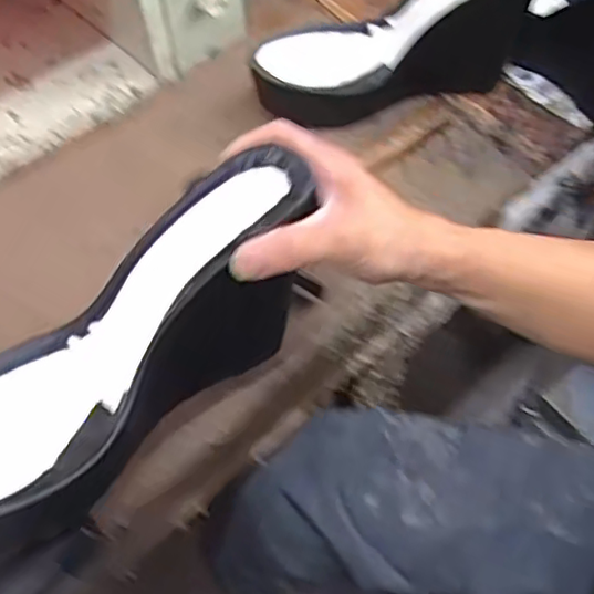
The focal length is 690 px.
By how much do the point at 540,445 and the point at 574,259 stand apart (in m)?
0.184

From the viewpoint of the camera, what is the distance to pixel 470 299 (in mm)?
415

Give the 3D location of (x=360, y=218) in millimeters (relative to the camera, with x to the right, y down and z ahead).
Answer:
(34, -43, 362)

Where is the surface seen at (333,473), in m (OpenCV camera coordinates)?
(0.029, 0.129, 0.534)

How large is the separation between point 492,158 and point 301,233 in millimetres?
293

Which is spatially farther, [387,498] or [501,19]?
[501,19]

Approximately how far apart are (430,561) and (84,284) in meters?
0.316

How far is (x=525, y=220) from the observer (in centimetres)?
58.8

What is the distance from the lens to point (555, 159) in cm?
58.3

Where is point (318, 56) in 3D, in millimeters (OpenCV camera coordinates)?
(19, -212, 584)

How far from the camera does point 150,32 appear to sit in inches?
23.05

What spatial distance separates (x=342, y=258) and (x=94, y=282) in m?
0.236

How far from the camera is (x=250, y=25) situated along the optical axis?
67.9 centimetres

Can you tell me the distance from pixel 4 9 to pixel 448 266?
560mm

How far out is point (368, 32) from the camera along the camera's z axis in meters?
0.594

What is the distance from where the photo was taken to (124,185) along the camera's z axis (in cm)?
57.8

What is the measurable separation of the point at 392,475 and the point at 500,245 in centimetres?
20.9

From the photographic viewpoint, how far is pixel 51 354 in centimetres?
41.1

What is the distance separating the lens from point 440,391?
1.102 meters

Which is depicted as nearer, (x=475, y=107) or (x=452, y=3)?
(x=452, y=3)

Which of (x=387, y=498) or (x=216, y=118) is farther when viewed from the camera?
(x=216, y=118)

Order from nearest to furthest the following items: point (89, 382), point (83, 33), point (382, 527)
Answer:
point (89, 382)
point (382, 527)
point (83, 33)

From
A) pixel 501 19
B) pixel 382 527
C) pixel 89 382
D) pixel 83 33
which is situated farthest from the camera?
pixel 83 33
